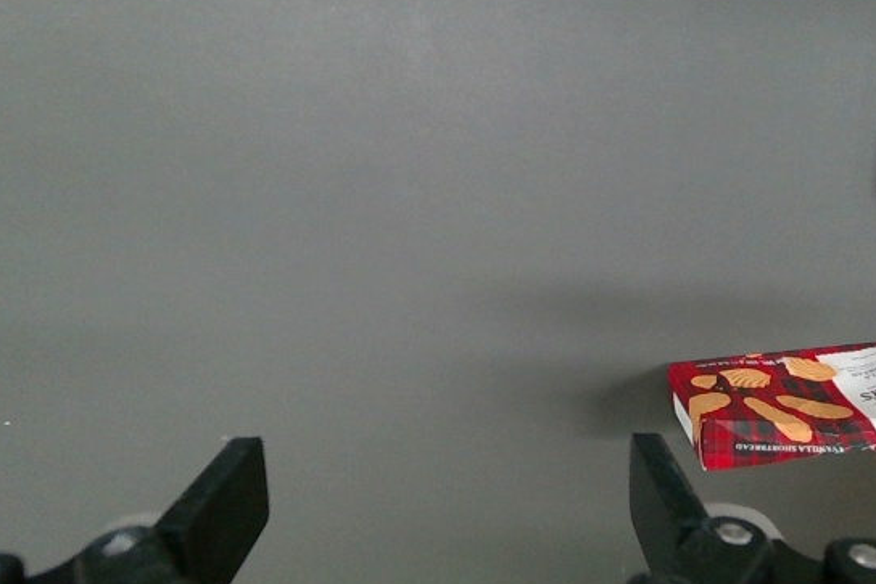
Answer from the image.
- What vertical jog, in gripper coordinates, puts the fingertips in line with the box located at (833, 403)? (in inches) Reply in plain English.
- The gripper should go 4.7 inches down.
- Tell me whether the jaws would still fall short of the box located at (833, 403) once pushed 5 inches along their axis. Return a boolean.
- True
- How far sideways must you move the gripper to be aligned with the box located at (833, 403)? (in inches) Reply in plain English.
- Something like 10.8 inches right.
